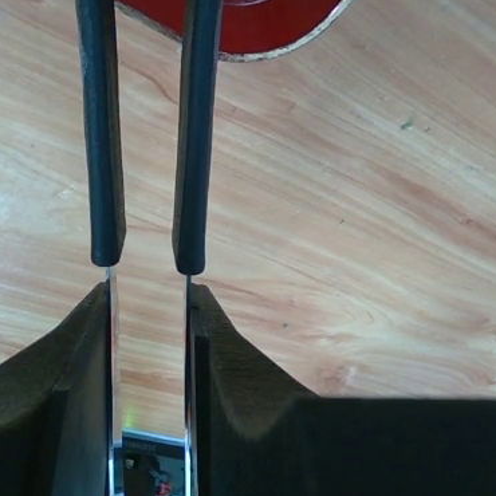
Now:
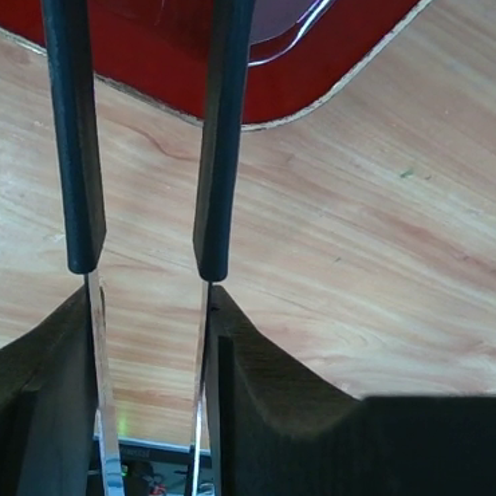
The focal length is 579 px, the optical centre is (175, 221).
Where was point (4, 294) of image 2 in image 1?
[13, 258]
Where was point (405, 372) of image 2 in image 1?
[413, 354]
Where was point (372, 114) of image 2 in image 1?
[370, 59]
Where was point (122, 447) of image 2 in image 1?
[127, 440]
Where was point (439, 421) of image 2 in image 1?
on the gripper
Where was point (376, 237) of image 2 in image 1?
[378, 197]
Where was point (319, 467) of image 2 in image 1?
on the gripper
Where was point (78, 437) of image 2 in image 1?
on the gripper
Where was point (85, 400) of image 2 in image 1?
on the gripper
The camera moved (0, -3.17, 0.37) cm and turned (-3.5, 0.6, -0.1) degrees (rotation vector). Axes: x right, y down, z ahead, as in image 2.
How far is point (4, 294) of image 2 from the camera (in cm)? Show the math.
Match in image 1: (13, 258)
Lens distortion: small
Corrected for the turn = (13, 258) rotated by (3.5, -0.6, 0.1) degrees = (7, 222)
Disparity in y = 222 - 294 = -72 px
Pixels from centre = 222 - 221 = 1 px
Depth = (focal length * move down - pixels from centre * move ahead) / disparity = (579 * (-3.17) - 1 * 0.37) / (-72) = (-1835.43 - 0.37) / (-72) = -1835.8 / (-72) = 25.5 cm
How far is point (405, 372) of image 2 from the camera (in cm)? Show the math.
Match in image 1: (413, 354)
Lens distortion: small
Corrected for the turn = (413, 354) rotated by (3.5, -0.6, 0.1) degrees = (403, 317)
Disparity in y = 317 - 372 = -55 px
Pixels from centre = 317 - 221 = 96 px
Depth = (focal length * move down - pixels from centre * move ahead) / disparity = (579 * (-3.17) - 96 * 0.37) / (-55) = (-1835.43 - 35.52) / (-55) = -1870.95 / (-55) = 34.0 cm
